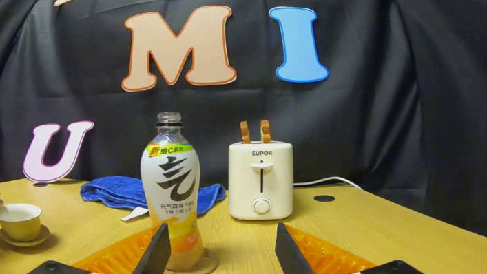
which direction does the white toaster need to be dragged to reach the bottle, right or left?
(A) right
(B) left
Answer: (B)
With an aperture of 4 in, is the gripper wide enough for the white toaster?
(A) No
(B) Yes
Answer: (A)
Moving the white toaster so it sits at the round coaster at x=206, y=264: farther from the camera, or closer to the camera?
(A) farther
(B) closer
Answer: (B)
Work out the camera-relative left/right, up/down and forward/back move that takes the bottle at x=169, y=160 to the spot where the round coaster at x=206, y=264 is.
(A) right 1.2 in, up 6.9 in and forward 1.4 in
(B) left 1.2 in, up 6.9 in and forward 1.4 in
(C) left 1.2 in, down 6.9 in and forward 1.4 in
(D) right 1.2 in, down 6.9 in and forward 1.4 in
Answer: (D)
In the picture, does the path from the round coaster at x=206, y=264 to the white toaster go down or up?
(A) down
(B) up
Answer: (B)
